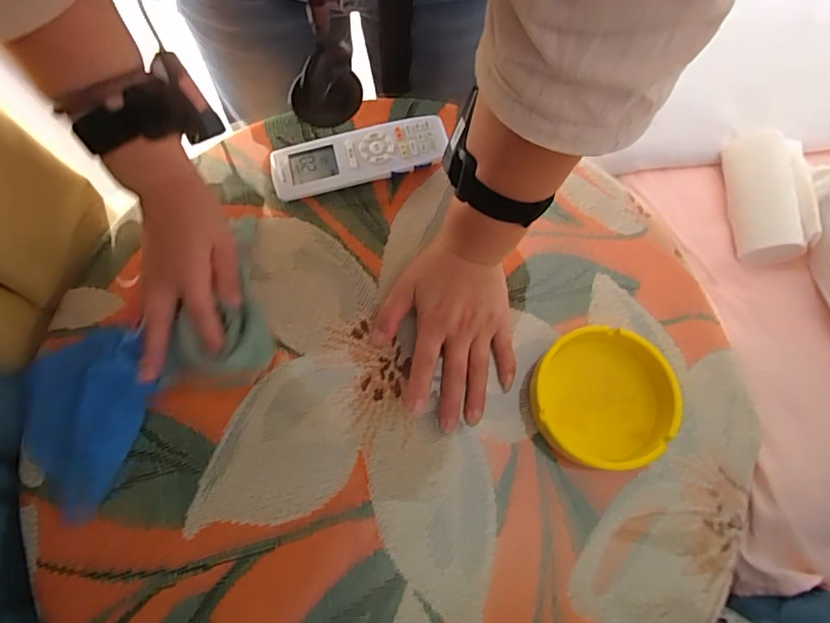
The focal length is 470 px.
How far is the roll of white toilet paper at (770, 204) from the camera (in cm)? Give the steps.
Edge pixels: (769, 129), (769, 264)
Real span ≈ 13.4 cm
Apparent span = 264 − 129 = 135 px
Depth = focal length × real span ÷ apparent span = 470 × 13.4 ÷ 135 = 46.7 cm
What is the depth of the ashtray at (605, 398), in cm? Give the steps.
Edge pixels: (529, 397), (682, 397)
Real span ≈ 11.9 cm
Apparent span = 682 − 529 = 153 px
Depth = focal length × real span ÷ apparent span = 470 × 11.9 ÷ 153 = 36.6 cm
